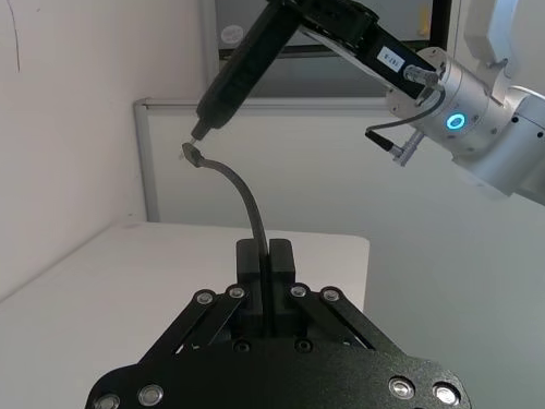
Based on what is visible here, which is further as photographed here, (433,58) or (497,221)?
(497,221)

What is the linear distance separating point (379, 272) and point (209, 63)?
953 mm

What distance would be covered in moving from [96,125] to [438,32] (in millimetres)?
993

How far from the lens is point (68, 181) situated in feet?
2.672

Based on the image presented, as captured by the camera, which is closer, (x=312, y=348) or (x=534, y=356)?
(x=312, y=348)

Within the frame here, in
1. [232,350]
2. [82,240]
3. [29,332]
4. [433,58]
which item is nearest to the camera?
[232,350]

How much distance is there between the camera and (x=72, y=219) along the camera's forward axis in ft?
2.758

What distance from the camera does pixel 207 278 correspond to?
796 mm

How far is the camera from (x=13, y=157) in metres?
0.672

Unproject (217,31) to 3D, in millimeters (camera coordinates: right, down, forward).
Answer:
(-188, -590, 1451)

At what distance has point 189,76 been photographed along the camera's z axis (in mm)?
1364

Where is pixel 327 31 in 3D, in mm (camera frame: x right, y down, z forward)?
(36, -115, 287)

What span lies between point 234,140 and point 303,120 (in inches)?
6.69

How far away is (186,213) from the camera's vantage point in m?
1.104

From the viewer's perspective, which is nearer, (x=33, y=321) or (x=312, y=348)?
(x=312, y=348)

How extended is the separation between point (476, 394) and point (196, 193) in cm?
83.9

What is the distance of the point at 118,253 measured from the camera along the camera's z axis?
87.5cm

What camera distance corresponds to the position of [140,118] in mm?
1051

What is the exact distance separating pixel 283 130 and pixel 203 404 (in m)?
0.912

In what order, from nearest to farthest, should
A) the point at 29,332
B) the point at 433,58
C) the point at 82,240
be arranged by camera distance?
the point at 433,58
the point at 29,332
the point at 82,240

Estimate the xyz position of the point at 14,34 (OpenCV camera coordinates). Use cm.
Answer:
(-40.8, -26.9, 65.2)

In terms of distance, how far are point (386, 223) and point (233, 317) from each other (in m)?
0.885

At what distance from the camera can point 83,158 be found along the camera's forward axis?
2.806 ft
